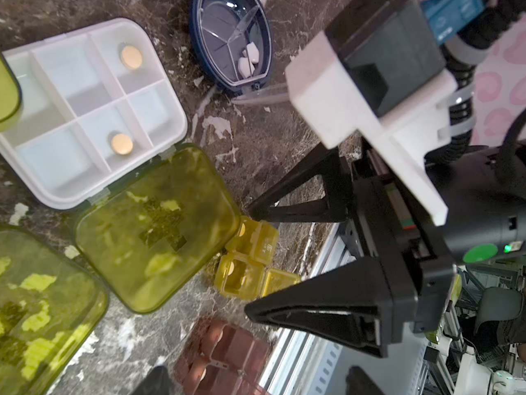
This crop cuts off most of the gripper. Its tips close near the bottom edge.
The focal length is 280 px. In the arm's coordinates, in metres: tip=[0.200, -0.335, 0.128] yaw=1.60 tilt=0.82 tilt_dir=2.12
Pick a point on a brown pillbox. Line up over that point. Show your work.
Brown pillbox: pixel (226, 367)
Spot straight below the gripper: (135, 293)
Error right in the picture ~ 0.060 m
Error up in the picture ~ -0.066 m
Picture right, in the arm's axes = (cos(yaw), sin(yaw)) = (cos(1.60), sin(1.60)) = (-0.029, 1.000)
Picture up, in the arm's axes = (-sin(yaw), cos(yaw)) = (-1.000, -0.029)
Move = error right * picture right + error up * picture up = 0.060 * (-0.029, 1.000) + (-0.066) * (-1.000, -0.029) = (0.064, 0.062) m
Goal = tip + move = (0.200, -0.335) + (0.064, 0.062) = (0.264, -0.273) m
Distance to move = sqrt(0.064**2 + 0.062**2) = 0.089 m
Lined up already (within 0.02 m)? 0.089 >= 0.02, so no
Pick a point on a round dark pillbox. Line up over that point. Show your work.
Round dark pillbox: pixel (232, 34)
Spot straight below the gripper: (135, 293)
Error right in the picture ~ 0.079 m
Error up in the picture ~ 0.176 m
Picture right, in the arm's axes = (cos(yaw), sin(yaw)) = (cos(1.60), sin(1.60)) = (-0.029, 1.000)
Picture up, in the arm's axes = (-sin(yaw), cos(yaw)) = (-1.000, -0.029)
Move = error right * picture right + error up * picture up = 0.079 * (-0.029, 1.000) + 0.176 * (-1.000, -0.029) = (-0.178, 0.074) m
Goal = tip + move = (0.200, -0.335) + (-0.178, 0.074) = (0.022, -0.261) m
Distance to move = sqrt((-0.178)**2 + 0.074**2) = 0.193 m
Lined up already (within 0.02 m)? 0.193 >= 0.02, so no
